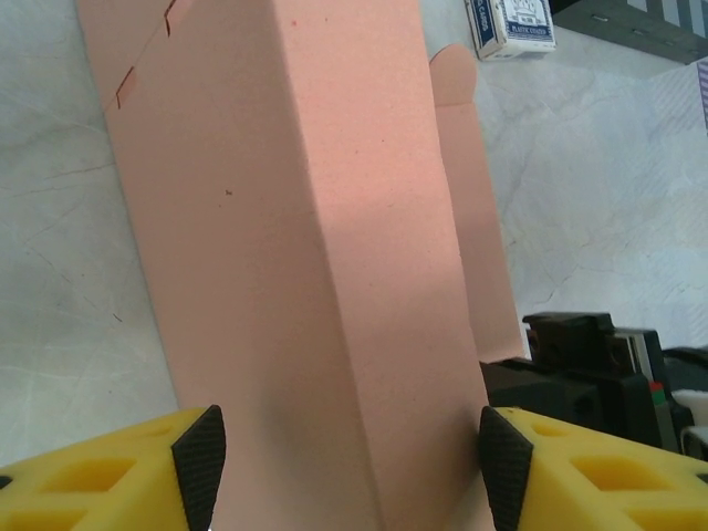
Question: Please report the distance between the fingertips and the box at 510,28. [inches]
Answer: 10.3

